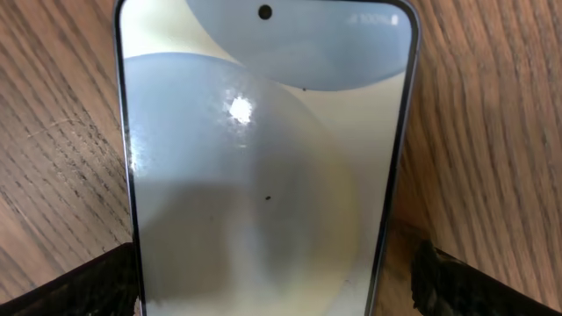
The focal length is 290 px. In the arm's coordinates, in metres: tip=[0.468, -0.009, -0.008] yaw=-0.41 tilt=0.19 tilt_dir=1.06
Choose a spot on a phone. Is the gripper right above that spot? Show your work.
Phone: pixel (262, 175)
Going straight down, the gripper lands at: (279, 259)
Offset right in the picture ≈ -0.006 m
Offset up in the picture ≈ 0.030 m
Picture right, in the arm's axes = (cos(yaw), sin(yaw)) = (cos(-0.41), sin(-0.41)) = (0.917, -0.399)
Picture up, in the arm's axes = (-sin(yaw), cos(yaw)) = (0.399, 0.917)
Move = offset right * picture right + offset up * picture up = -0.006 * (0.917, -0.399) + 0.030 * (0.399, 0.917) = (0.006, 0.030) m
Target = tip + move = (0.468, -0.009) + (0.006, 0.030) = (0.474, 0.021) m
Distance to move = sqrt(0.006^2 + 0.030^2) = 0.031 m
Lined up (within 0.02 m)? 0.031 >= 0.02, so no
